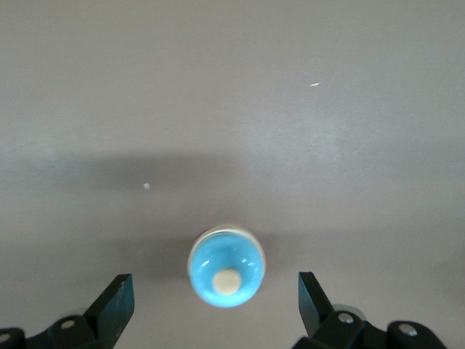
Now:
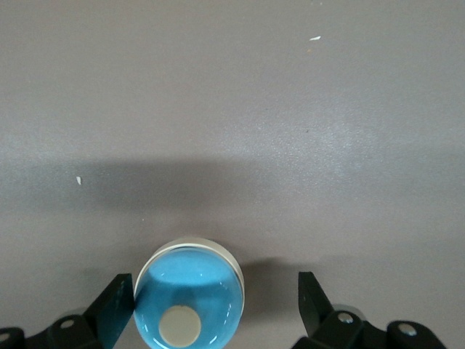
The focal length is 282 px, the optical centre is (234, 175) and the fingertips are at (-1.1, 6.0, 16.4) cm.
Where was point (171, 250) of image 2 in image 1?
[211, 235]
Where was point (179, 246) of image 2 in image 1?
[216, 231]
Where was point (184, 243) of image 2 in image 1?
[220, 229]
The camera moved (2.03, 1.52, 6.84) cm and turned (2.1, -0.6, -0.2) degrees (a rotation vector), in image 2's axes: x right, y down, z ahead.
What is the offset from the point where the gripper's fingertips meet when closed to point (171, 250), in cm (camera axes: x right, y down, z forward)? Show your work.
Match in image 1: (211, 235)
Lens distortion: small
With the camera's turn undone = (211, 235) rotated by (-2.1, 0.6, 0.2) degrees = (214, 246)
Disparity in x = 214 - 171 = 43 px
Pixels from centre = 214 - 234 = -20 px
Depth = (focal length · move right - pixels from centre · move ahead) / disparity = (282 · 2.03 - (-20) · 6.84) / 43 = (572.46 - (-136.8)) / 43 = 709.26 / 43 = 16.5 cm
Right of the camera = (x - centre x) · depth / focal length = (171 - 234) · 16.5 / 282 = -3.7 cm
Down from the camera = (y - centre y) · depth / focal length = (250 - 175) · 16.5 / 282 = 4.4 cm
Offset = (right, down, depth) - fingertips = (-3.7, 4.4, 16.5) - (-1.1, 6.0, 16.4) = (-2.6, -1.6, 0.1) cm
Between the fingers? maybe
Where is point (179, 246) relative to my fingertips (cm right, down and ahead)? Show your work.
Match in image 1: (216, 231)
Lens distortion: small
With the camera's turn undone = (216, 231) rotated by (-2.1, 0.6, 0.2) degrees = (219, 242)
Disparity in x = 219 - 179 = 40 px
Pixels from centre = 219 - 234 = -15 px
Depth = (focal length · move right - pixels from centre · move ahead) / disparity = (282 · 2.03 - (-15) · 6.84) / 40 = (572.46 - (-102.6)) / 40 = 675.06 / 40 = 16.9 cm
Right of the camera = (x - centre x) · depth / focal length = (179 - 234) · 16.9 / 282 = -3.3 cm
Down from the camera = (y - centre y) · depth / focal length = (246 - 175) · 16.9 / 282 = 4.3 cm
Offset = (right, down, depth) - fingertips = (-3.3, 4.3, 16.9) - (-1.1, 6.0, 16.4) = (-2.2, -1.7, 0.5) cm
Between the fingers? maybe
